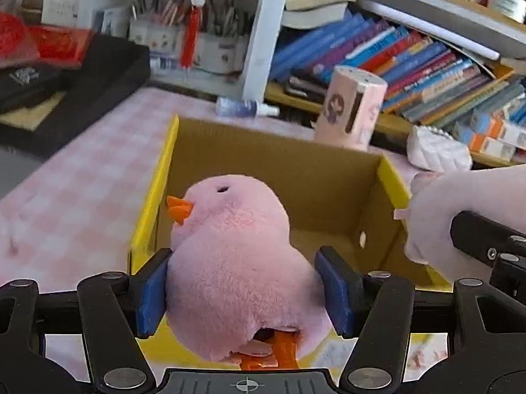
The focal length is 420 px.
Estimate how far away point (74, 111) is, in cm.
60.0
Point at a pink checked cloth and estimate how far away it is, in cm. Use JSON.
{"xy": [65, 224], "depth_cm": 40.8}
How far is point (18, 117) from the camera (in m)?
0.561
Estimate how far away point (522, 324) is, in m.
0.071
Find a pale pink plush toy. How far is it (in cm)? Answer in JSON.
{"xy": [236, 275], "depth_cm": 11.7}
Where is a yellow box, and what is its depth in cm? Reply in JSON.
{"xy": [338, 197], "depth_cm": 47.3}
